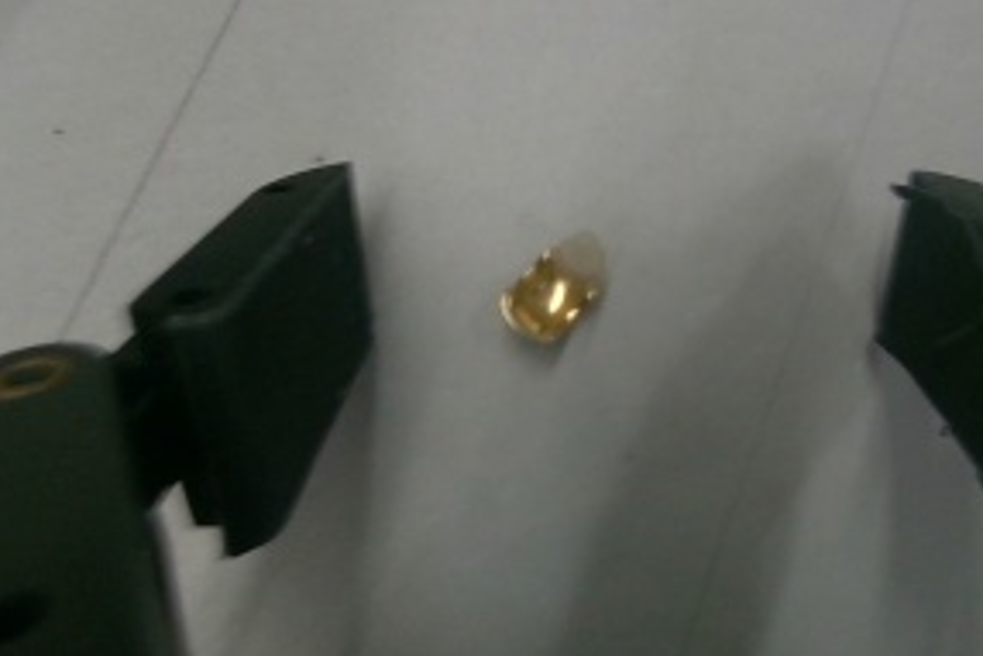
How wide does the small gold-wrapped candy measure?
10 millimetres
Please tell me the depth of the small gold-wrapped candy as seen from the camera.
98 millimetres
